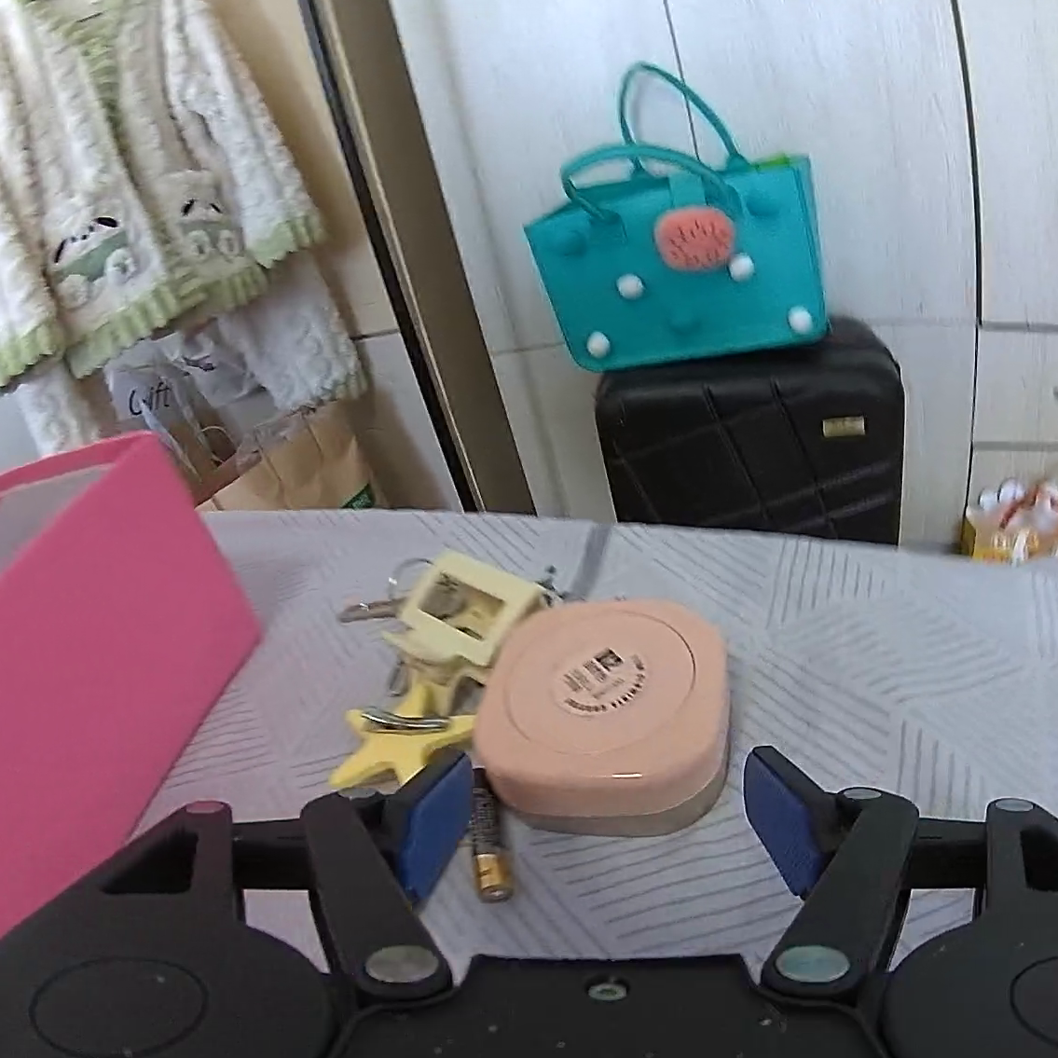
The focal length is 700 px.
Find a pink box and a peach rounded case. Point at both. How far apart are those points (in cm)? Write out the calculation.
Pink box: pixel (59, 638), depth ≈ 19.1 cm
Peach rounded case: pixel (602, 722), depth ≈ 19.1 cm
Gap in the image plane ≈ 19.4 cm
Depth gap = 19.1 - 19.1 = 0.0 cm
Straight-line distance = √(gap in the image plane² + depth gap²) = √(19.4² + 0.0²) = 19.4 cm
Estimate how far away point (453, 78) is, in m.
0.713
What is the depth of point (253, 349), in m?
1.048
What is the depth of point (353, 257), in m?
1.034
